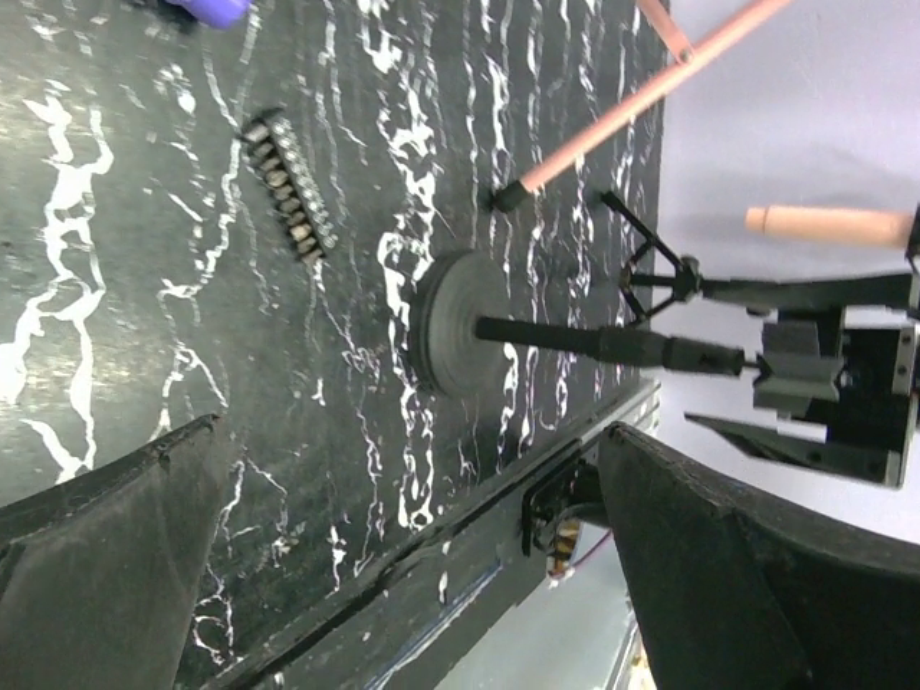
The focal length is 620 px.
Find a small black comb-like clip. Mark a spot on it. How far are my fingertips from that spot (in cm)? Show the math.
Where the fingertips would meet: at (411, 425), depth ≈ 14.9 cm
Small black comb-like clip: at (273, 157), depth ≈ 30.0 cm
Ahead = object depth - fingertip depth = 30.0 - 14.9 = 15.1 cm
Right of the fingertips ≈ -6.9 cm
Down from the fingertips ≈ -11.1 cm
Distance = √(ahead² + right² + down²) = √(15.1² + (-6.9)² + (-11.1)²) = 20.0 cm
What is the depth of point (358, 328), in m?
0.373
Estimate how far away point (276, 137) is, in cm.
29.5
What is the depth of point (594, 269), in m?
0.652
